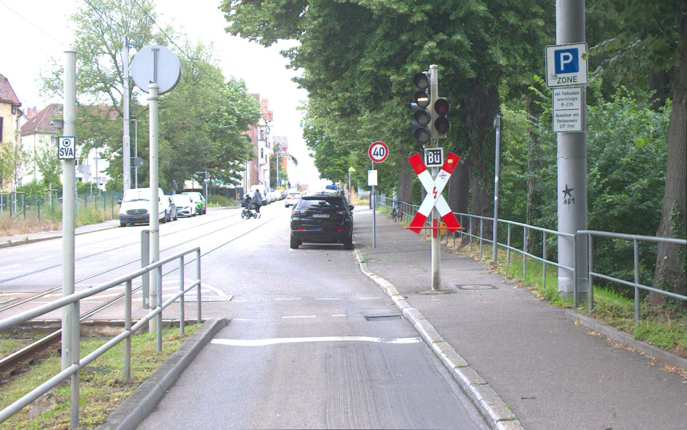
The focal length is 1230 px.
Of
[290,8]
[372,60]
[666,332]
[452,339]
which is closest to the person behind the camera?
[666,332]

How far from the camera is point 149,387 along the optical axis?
31.4 feet

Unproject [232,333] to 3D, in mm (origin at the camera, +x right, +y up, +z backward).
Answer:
(-1306, -1461, -14703)

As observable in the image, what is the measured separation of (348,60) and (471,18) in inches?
124

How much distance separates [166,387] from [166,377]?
0.58 m

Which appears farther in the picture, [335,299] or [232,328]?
[335,299]

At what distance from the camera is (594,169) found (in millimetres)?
20866

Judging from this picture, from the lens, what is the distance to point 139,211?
198 feet

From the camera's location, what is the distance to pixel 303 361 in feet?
38.3

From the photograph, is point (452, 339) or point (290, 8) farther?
point (290, 8)

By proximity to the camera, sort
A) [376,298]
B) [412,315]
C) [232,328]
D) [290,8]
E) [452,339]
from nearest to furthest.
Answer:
[452,339] < [232,328] < [412,315] < [376,298] < [290,8]

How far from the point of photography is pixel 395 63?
1001 inches

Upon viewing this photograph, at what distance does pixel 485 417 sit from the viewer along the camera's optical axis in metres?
8.54

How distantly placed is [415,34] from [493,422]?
1764 cm

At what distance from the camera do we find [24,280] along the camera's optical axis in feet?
79.0

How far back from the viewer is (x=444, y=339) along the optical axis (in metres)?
12.8

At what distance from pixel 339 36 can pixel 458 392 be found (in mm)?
17806

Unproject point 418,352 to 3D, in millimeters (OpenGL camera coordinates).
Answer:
(789, -1438, -12501)

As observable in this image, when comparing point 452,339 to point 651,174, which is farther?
point 651,174

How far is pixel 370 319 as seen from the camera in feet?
54.0

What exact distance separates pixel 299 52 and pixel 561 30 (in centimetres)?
584

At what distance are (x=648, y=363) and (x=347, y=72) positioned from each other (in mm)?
17058

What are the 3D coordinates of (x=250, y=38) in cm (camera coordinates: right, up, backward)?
(-234, 441, -3157)
